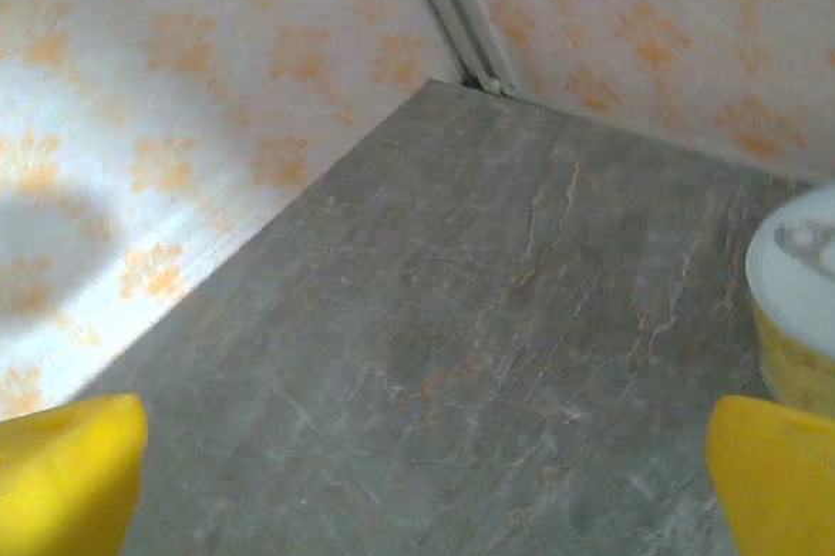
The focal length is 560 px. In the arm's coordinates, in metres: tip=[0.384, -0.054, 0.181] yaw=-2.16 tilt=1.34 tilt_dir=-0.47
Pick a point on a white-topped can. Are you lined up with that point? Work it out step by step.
White-topped can: pixel (821, 290)
Spot straight below the gripper: below the image
Gap right in the image ≈ 0.092 m
Gap up in the image ≈ 0.073 m
Image right, in the arm's axes = (cos(yaw), sin(yaw)) = (cos(-2.16), sin(-2.16)) = (-0.556, -0.831)
Image up, in the arm's axes = (-sin(yaw), cos(yaw)) = (0.831, -0.556)
Move = gap right × image right + gap up × image up = 0.092 × (-0.556, -0.831) + 0.073 × (0.831, -0.556) = (0.010, -0.117) m
New position = tip + move = (0.384, -0.054) + (0.010, -0.117) = (0.394, -0.171) m
Length of the move = √(0.010² + (-0.117)²) = 0.117 m
Lined up (within 0.02 m)? 0.117 ≥ 0.02, so no
